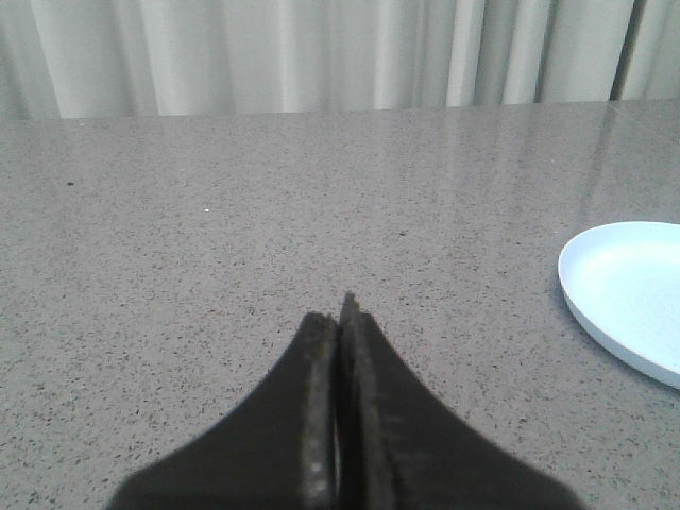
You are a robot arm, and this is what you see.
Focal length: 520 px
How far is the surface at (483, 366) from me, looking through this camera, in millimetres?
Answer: 328 millimetres
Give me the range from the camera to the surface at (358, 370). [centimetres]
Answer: 9.2 centimetres
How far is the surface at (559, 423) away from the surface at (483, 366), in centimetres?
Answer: 5.3 centimetres
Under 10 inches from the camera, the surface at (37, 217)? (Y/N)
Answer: N
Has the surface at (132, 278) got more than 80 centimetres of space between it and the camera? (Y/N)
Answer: N
